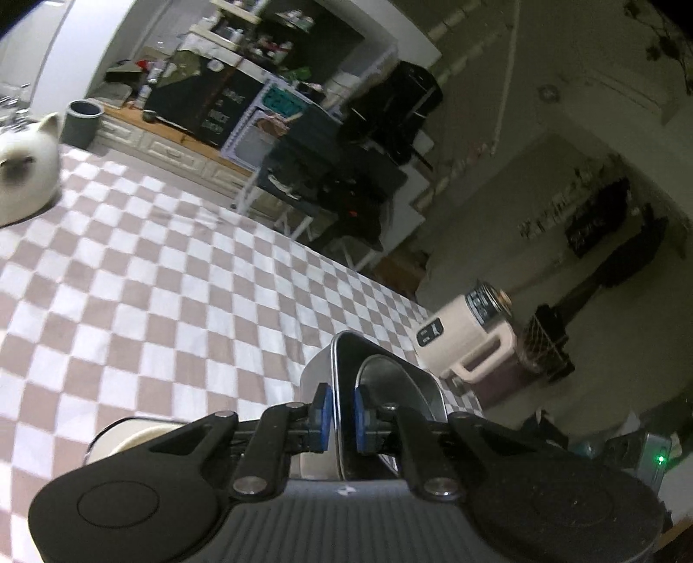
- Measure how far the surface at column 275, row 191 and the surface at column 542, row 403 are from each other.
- 2.37 m.
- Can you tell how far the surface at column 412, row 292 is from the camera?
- 3.21 m.
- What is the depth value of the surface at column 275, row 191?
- 1.60 m.
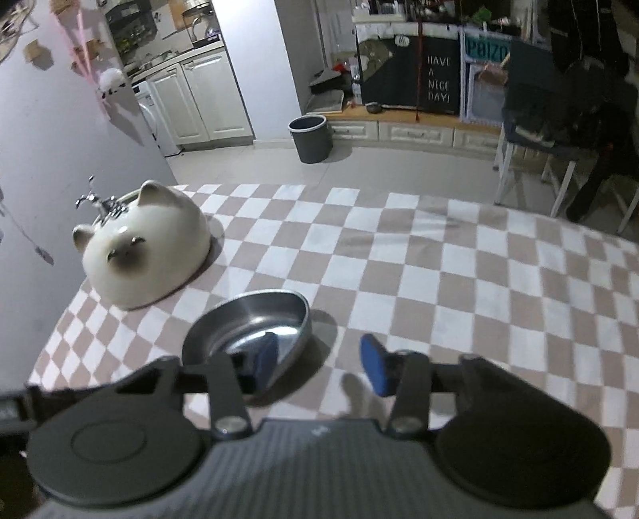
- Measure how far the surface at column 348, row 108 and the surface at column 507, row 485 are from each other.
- 2.14 m.
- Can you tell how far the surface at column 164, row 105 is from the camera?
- 2.09 m.
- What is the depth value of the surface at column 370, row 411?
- 0.22 m.
